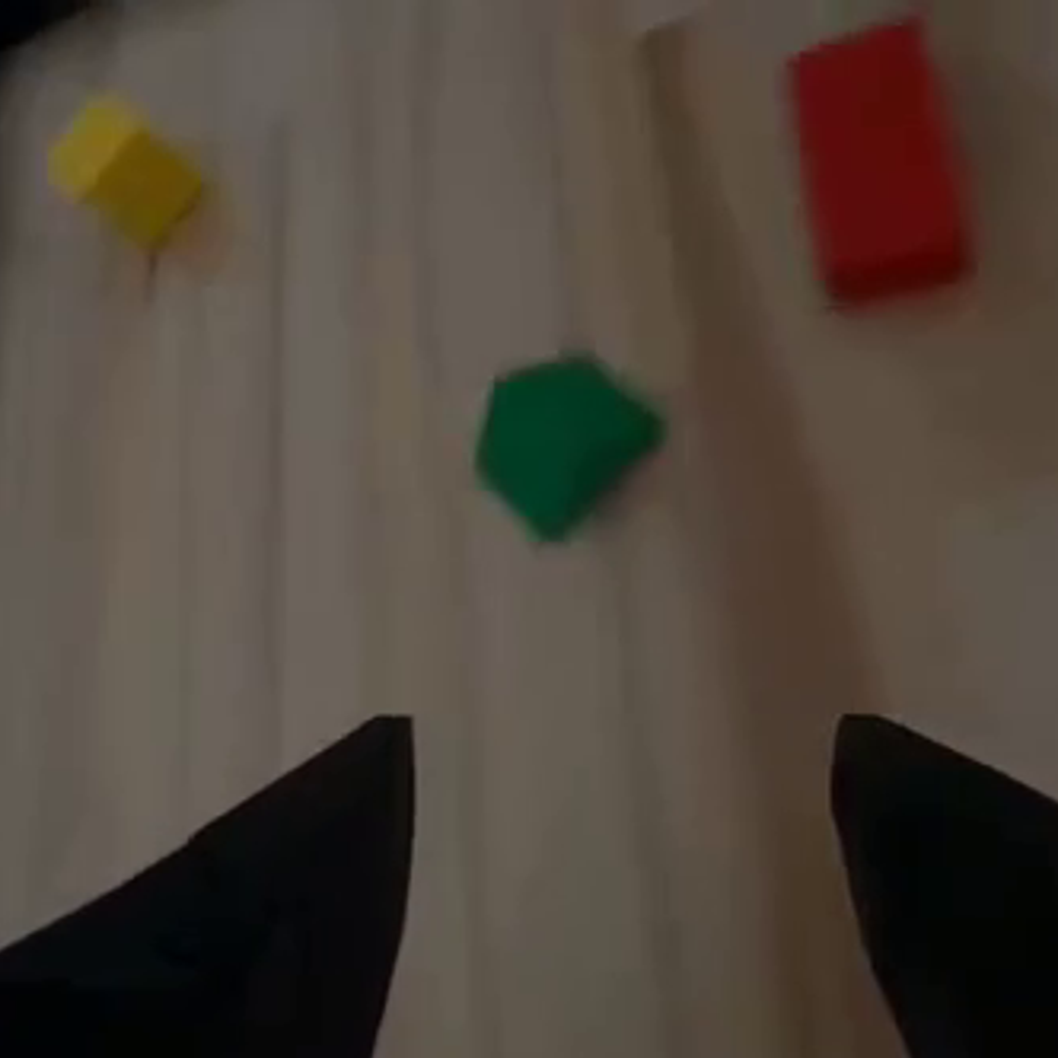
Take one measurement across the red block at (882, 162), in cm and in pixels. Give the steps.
Physical span: about 3.1 cm
Edge pixels: (803, 181), (952, 147)
Span in the image = sqrt((952 - 803)^2 + (181 - 147)^2) = 153 px
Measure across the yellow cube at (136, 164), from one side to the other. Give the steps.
Physical span: about 3.1 cm
Edge pixels: (96, 213), (161, 135)
Span in the image = sqrt((161 - 96)^2 + (213 - 135)^2) = 102 px
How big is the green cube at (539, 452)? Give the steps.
Physical span: about 4.0 cm
Edge pixels: (497, 497), (615, 373)
Span in the image = sqrt((615 - 497)^2 + (497 - 373)^2) = 171 px
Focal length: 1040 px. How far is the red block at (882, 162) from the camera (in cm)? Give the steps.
Depth = focal length * physical span / span in the image = 1040 * 3.1 / 153 = 21.1 cm
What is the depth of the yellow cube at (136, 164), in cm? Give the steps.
Depth = focal length * physical span / span in the image = 1040 * 3.1 / 102 = 31.6 cm
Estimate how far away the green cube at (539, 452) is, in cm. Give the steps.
Depth = focal length * physical span / span in the image = 1040 * 4.0 / 171 = 24.3 cm
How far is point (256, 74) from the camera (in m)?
0.334
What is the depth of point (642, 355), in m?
0.246
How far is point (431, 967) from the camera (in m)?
0.225
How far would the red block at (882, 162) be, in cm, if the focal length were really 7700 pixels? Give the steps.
Depth = focal length * physical span / span in the image = 7700 * 3.1 / 153 = 156.0 cm
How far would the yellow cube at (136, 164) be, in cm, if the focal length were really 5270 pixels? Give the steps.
Depth = focal length * physical span / span in the image = 5270 * 3.1 / 102 = 160.2 cm
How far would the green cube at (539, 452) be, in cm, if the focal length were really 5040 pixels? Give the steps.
Depth = focal length * physical span / span in the image = 5040 * 4.0 / 171 = 117.9 cm
